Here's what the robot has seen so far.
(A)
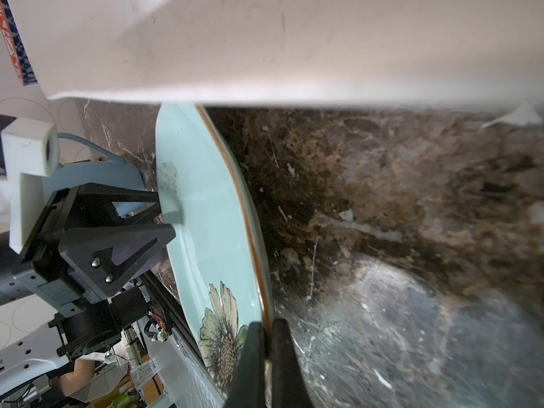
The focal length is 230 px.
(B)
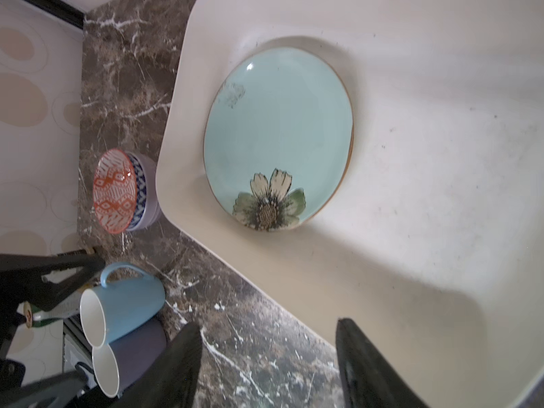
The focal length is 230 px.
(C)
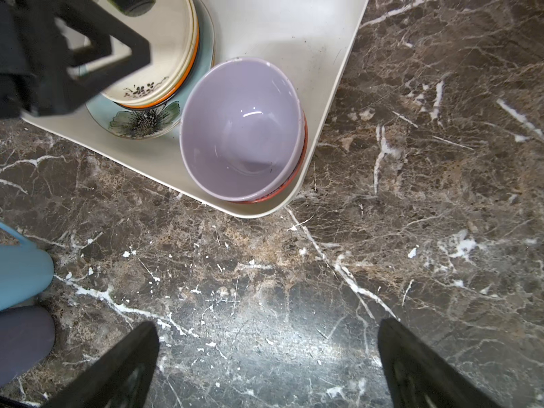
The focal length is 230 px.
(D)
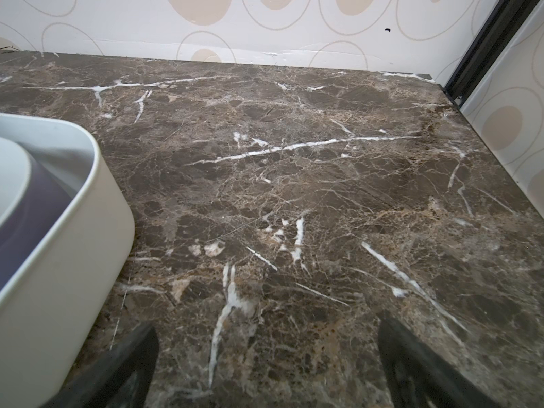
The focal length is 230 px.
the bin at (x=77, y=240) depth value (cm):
11.5
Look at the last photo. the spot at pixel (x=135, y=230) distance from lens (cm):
19.0
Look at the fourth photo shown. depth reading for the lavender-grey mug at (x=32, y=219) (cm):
10.1
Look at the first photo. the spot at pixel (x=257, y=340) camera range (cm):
8.0
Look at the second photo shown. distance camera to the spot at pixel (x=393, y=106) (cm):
22.0
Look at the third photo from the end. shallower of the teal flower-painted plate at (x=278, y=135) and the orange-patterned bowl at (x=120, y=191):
teal flower-painted plate
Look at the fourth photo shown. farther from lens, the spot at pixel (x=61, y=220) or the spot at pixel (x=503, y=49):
spot at pixel (x=503, y=49)
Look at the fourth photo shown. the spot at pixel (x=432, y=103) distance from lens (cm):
32.5
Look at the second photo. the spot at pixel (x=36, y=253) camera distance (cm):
58.0
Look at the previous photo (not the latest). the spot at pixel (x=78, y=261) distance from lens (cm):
32.4
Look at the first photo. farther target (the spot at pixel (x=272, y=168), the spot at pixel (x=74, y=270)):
spot at pixel (x=74, y=270)
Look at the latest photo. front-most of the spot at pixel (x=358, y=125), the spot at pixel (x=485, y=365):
spot at pixel (x=485, y=365)
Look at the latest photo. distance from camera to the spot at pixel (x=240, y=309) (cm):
15.9
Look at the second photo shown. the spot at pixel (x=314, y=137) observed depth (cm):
25.7
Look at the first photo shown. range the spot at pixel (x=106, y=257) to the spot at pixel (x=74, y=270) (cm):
2.2
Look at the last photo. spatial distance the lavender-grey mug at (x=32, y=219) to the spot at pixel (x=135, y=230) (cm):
9.1
